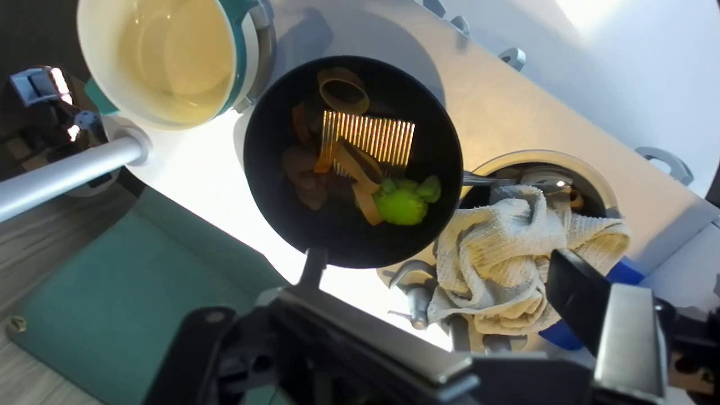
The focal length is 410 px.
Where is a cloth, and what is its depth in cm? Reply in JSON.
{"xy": [498, 239], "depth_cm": 37.0}
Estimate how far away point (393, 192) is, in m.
0.342
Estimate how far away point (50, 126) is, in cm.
136.2
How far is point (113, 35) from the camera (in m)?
0.333
